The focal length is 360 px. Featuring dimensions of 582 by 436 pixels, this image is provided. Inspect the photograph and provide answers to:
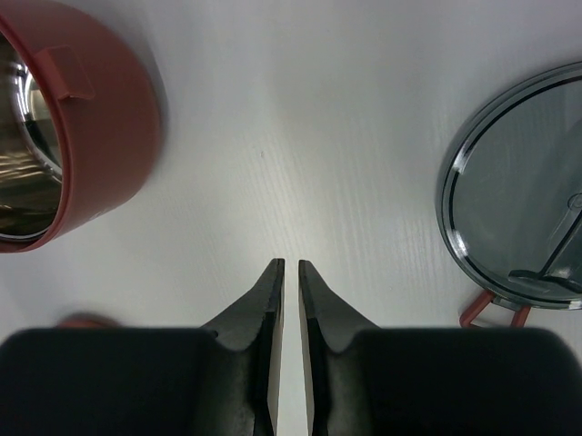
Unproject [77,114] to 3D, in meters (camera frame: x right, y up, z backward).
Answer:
(-0.107, 0.053, -0.173)

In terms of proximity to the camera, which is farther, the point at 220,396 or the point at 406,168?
the point at 406,168

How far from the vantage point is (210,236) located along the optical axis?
28.2cm

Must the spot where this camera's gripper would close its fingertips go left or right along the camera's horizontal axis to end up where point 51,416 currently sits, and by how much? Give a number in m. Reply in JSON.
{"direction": "left", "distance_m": 0.018}

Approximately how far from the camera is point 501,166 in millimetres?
203

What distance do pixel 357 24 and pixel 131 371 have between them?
0.717 feet

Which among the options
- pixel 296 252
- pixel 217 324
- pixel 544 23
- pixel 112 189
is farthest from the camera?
pixel 296 252

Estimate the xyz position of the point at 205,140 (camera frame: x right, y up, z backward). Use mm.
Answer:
(-63, 58, -253)

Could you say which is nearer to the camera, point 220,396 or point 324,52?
point 220,396

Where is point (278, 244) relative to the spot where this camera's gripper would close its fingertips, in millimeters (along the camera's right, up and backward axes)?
(-10, 2, -120)

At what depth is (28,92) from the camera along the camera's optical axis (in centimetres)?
26.6

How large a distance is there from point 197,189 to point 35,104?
5.54 inches

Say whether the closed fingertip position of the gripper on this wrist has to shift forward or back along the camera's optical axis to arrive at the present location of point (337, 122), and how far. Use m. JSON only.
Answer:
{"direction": "forward", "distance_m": 0.076}

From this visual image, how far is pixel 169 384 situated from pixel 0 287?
1.512 feet

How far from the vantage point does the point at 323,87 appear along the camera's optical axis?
0.220m

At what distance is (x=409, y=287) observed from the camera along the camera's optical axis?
25.4 centimetres

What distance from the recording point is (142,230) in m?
0.297

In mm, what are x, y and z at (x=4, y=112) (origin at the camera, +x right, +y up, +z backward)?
(-222, 84, -269)

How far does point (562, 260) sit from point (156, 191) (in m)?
0.269

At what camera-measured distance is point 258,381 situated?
69 millimetres

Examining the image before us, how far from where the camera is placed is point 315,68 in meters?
0.217

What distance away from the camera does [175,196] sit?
0.277 meters

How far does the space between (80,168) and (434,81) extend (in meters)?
0.198

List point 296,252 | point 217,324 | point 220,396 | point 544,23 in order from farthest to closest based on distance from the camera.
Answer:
point 296,252 → point 544,23 → point 217,324 → point 220,396

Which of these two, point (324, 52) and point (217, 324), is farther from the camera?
point (324, 52)

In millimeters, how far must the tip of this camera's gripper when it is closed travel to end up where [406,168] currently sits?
117
